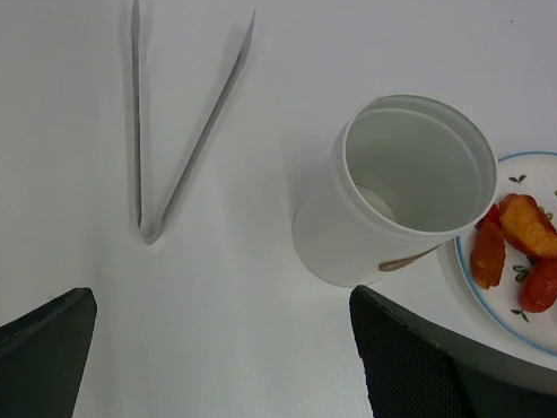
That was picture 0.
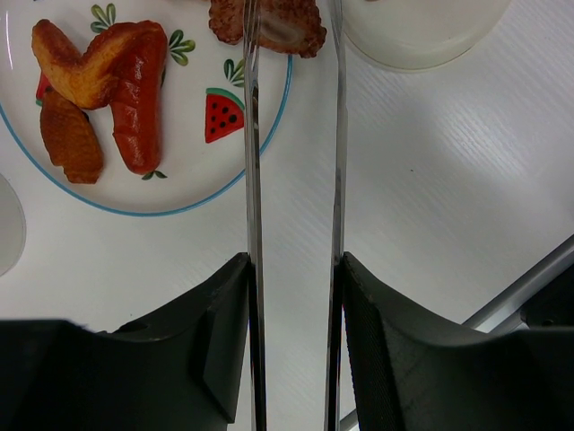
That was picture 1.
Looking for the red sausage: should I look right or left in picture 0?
Right
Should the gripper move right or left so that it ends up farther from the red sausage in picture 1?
Right
